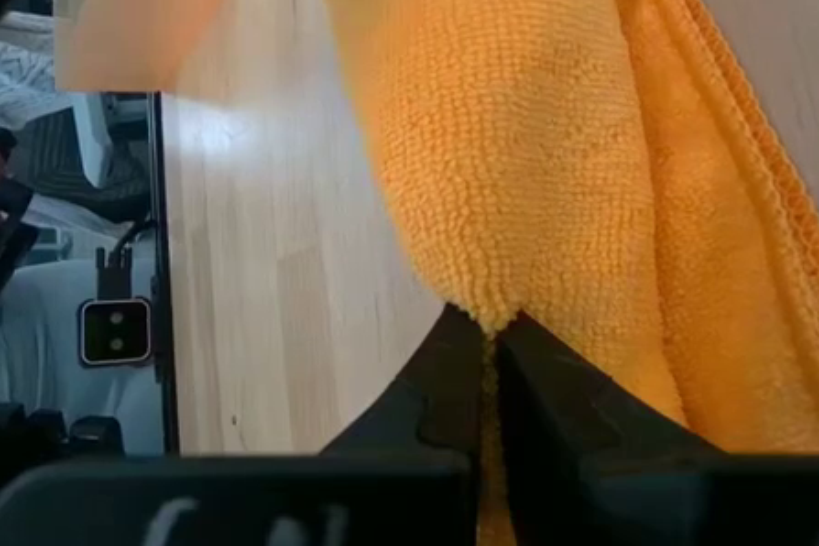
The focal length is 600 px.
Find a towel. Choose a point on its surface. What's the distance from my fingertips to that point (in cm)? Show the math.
Where the fingertips would meet: pixel (494, 340), depth ≈ 10.9 cm
Towel: pixel (601, 207), depth ≈ 10.8 cm
Ahead = object depth - fingertip depth = 10.8 - 10.9 = -0.1 cm
Right of the fingertips ≈ 2.0 cm
Down from the fingertips ≈ -2.4 cm
Straight-line distance = √(ahead² + right² + down²) = √((-0.1)² + 2.0² + (-2.4)²) = 3.1 cm
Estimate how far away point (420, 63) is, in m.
0.116
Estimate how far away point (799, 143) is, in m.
0.104
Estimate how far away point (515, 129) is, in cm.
10.6
